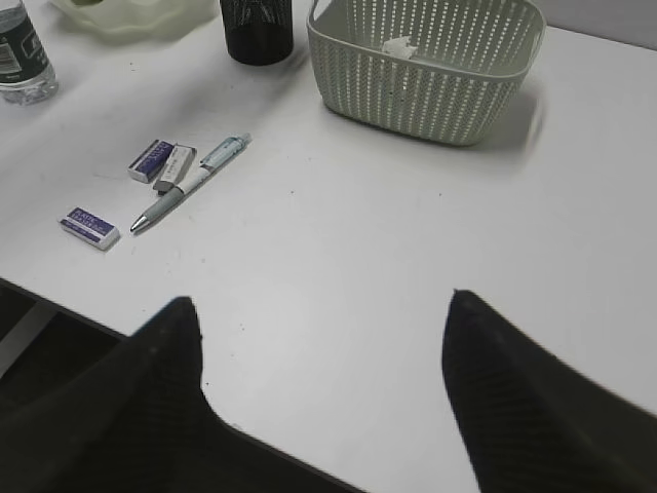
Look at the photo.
Q1. Range to the grey-blue pen at pixel (190, 184), in m? Format: JSON
A1. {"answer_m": 0.442}

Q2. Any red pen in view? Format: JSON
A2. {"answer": false}

